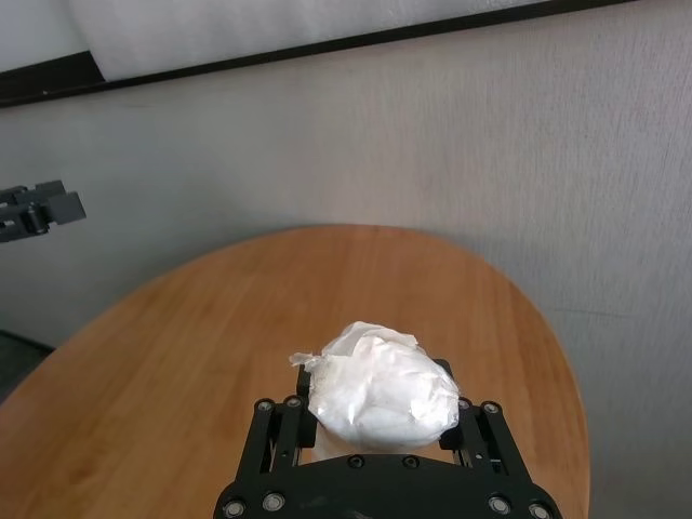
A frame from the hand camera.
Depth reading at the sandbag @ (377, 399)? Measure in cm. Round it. 13 cm
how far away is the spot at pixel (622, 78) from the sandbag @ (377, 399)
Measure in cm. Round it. 40 cm
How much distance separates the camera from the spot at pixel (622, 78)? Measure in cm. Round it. 38 cm
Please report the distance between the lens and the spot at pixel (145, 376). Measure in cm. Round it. 46 cm
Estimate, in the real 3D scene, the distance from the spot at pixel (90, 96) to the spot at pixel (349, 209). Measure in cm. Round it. 49 cm
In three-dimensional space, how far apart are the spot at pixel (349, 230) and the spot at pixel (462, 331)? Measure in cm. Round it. 25 cm
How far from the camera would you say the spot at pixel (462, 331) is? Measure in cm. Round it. 41 cm
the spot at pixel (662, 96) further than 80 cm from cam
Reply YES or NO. NO
